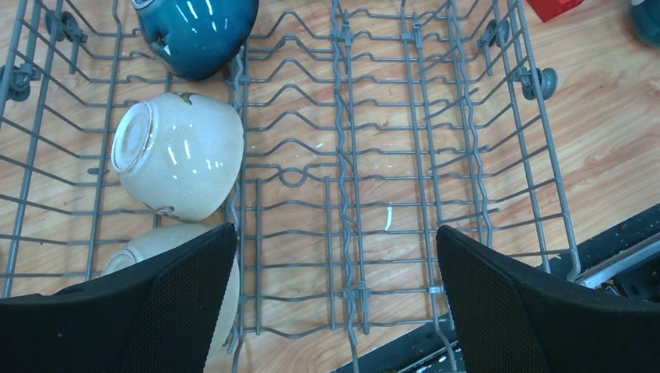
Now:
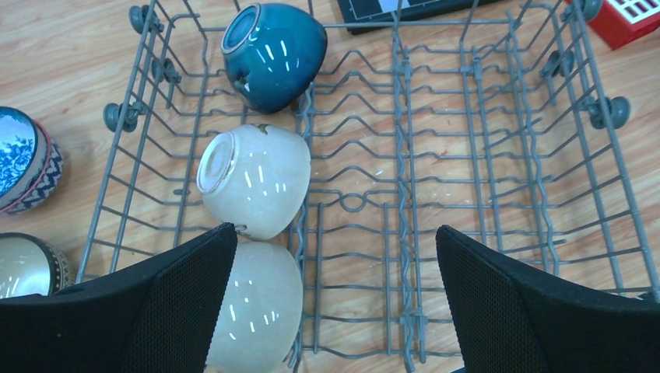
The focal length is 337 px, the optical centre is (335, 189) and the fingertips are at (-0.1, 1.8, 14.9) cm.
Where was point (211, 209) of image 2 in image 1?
[131, 190]
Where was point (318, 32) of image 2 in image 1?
out of view
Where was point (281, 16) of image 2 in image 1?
out of view
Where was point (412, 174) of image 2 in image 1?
[353, 146]
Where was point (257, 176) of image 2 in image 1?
[182, 151]
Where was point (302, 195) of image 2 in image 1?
[235, 171]
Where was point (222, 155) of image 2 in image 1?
[139, 129]
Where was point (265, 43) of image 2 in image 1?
[187, 1]
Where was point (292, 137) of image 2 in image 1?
[222, 108]
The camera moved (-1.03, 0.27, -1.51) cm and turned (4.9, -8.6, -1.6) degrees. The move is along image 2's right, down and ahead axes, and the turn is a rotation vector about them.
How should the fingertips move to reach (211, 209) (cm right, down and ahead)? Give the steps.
Match in image 1: (131, 190)
Lens distortion: small, but the parallax is too slight for a reliable depth
Depth by eye ≈ 29.4 cm
Right of the camera = (x - centre x) * depth / focal length = (211 - 335) * 29.4 / 337 = -10.8 cm
Down from the camera = (y - centre y) * depth / focal length = (209 - 189) * 29.4 / 337 = 1.7 cm
Offset = (right, down, depth) - fingertips = (-10.8, 1.7, 29.4) - (-0.1, 1.8, 14.9) = (-10.7, -0.1, 14.5) cm
If I closed now, would that point be between the fingertips? no
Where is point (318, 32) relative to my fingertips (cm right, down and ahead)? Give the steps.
Match in image 1: out of view, so can't triangulate
Depth by eye ≈ 34.3 cm
Right of the camera ≈ -1.8 cm
Down from the camera ≈ -16.2 cm
Offset = (right, down, depth) - fingertips = (-1.8, -16.2, 34.3) - (-0.1, 1.8, 14.9) = (-1.7, -18.0, 19.4) cm
If I closed now, would that point be between the fingertips? no
